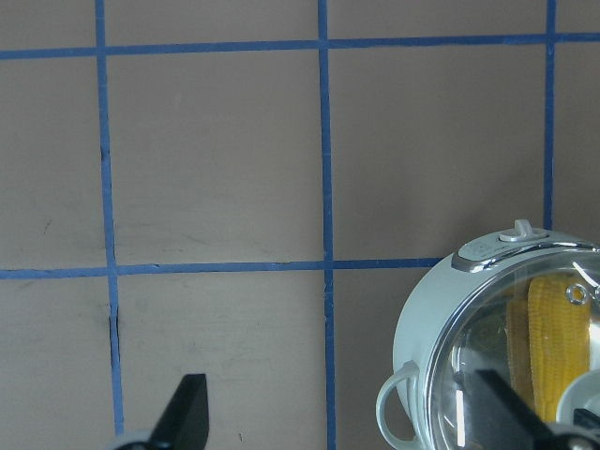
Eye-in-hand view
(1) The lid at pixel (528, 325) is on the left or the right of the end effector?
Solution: right
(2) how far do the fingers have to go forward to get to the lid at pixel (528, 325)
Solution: 24.4 cm
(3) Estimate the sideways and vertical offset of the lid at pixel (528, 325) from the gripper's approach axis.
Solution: right: 20.1 cm and down: 6.3 cm
